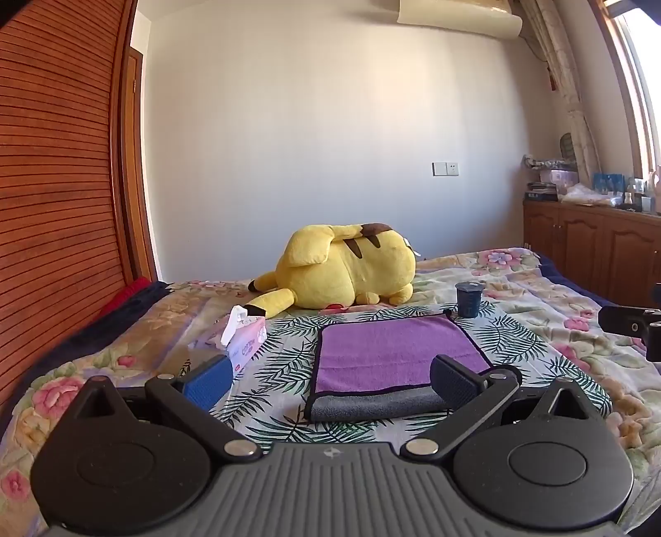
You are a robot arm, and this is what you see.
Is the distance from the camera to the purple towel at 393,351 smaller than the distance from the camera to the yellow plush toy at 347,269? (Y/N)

Y

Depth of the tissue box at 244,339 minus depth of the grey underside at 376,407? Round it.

0.15 m

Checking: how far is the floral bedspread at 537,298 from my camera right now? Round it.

0.73 m

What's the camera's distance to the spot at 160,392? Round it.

0.08 m

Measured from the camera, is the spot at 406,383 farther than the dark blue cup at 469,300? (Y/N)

N

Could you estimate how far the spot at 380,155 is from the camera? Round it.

1.68 m

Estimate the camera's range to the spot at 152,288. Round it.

0.91 m

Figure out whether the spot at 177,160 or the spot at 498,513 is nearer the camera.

the spot at 498,513

